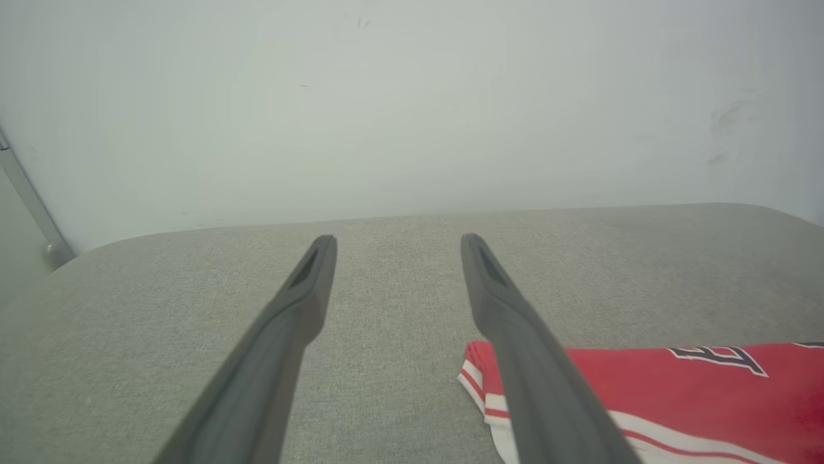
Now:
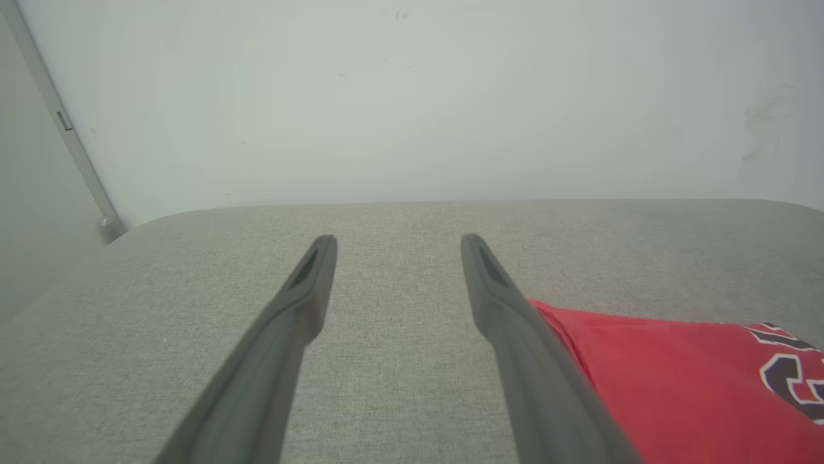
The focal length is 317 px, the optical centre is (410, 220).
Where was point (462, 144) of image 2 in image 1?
[432, 155]
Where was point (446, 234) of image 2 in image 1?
[413, 256]
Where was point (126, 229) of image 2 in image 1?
[75, 255]
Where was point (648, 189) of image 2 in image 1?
[619, 195]
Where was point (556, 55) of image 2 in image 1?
[523, 63]
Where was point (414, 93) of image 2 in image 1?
[379, 103]
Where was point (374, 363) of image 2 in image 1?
[327, 420]
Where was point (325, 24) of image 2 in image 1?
[282, 32]
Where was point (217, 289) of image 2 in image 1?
[154, 334]
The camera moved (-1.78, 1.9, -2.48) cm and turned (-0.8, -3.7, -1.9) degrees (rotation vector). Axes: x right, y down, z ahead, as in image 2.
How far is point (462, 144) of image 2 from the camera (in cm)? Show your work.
Match in image 1: (432, 155)
Lens distortion: small
Corrected for the turn = (432, 155) rotated by (0.8, 3.7, 1.9) degrees = (455, 151)
Disparity in x = 455 - 462 = -7 px, too small to triangulate
Estimated depth ≈ 62.5 cm
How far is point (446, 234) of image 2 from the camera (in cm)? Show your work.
Match in image 1: (413, 256)
Lens distortion: small
Corrected for the turn = (413, 256) rotated by (0.8, 3.7, 1.9) degrees = (432, 252)
Disparity in y = 252 - 234 = 18 px
Pixels from centre = 252 - 220 = 32 px
Depth = (focal length · move down - pixels from centre · move ahead) / disparity = (317 · 1.9 - 32 · (-2.48)) / 18 = (602.3 - (-79.36)) / 18 = 681.66 / 18 = 37.9 cm
